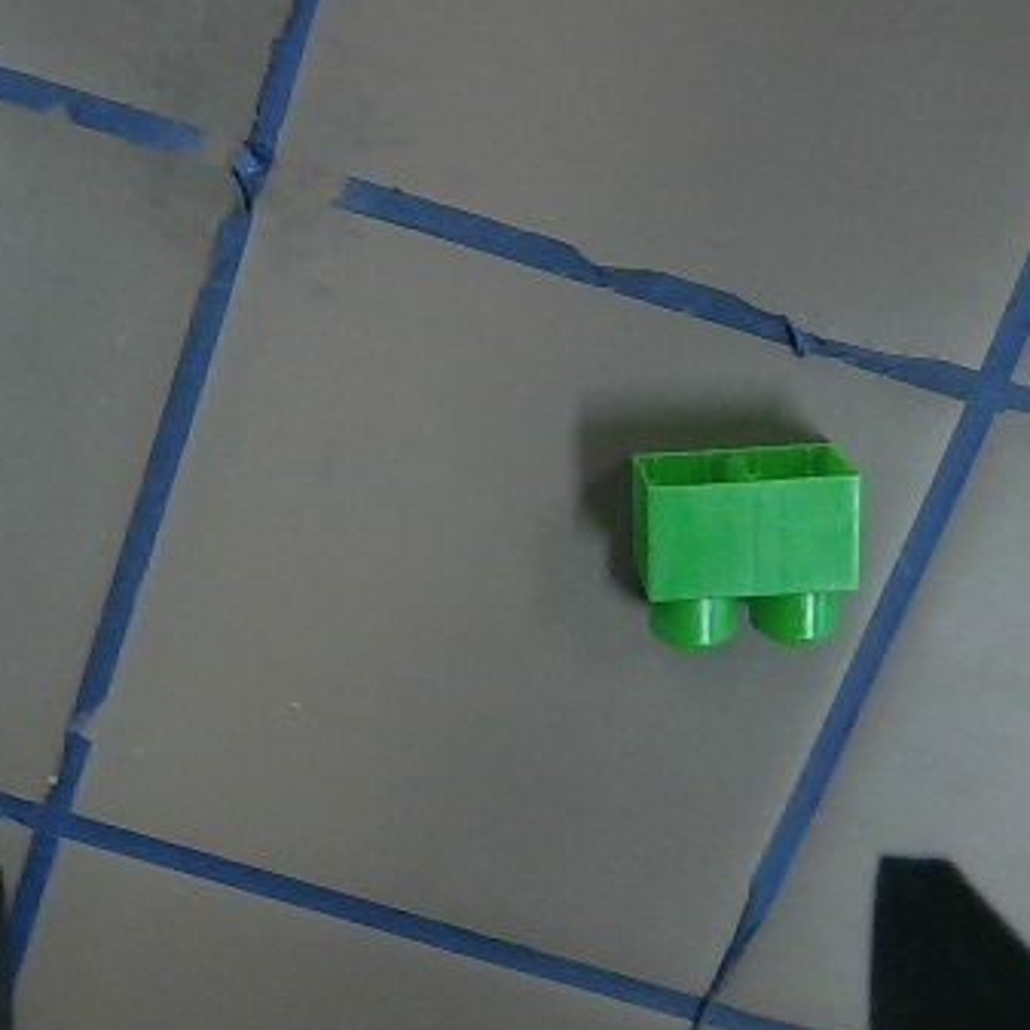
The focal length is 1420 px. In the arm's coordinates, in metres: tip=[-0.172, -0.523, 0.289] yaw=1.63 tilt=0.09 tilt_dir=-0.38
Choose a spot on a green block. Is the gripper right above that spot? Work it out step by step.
Green block: at (747, 542)
Going straight down, the gripper lands at: (402, 389)
Gap right in the image ≈ 0.101 m
Gap up in the image ≈ -0.041 m
Image right, in the arm's axes = (cos(yaw), sin(yaw)) = (cos(1.63), sin(1.63)) = (-0.059, 0.998)
Image up, in the arm's axes = (-sin(yaw), cos(yaw)) = (-0.998, -0.059)
Move = gap right × image right + gap up × image up = 0.101 × (-0.059, 0.998) + (-0.041) × (-0.998, -0.059) = (0.035, 0.103) m
Target = tip + move = (-0.172, -0.523) + (0.035, 0.103) = (-0.137, -0.420) m
Length of the move = √(0.035² + 0.103²) = 0.109 m
Lined up (within 0.02 m)? 0.109 ≥ 0.02, so no
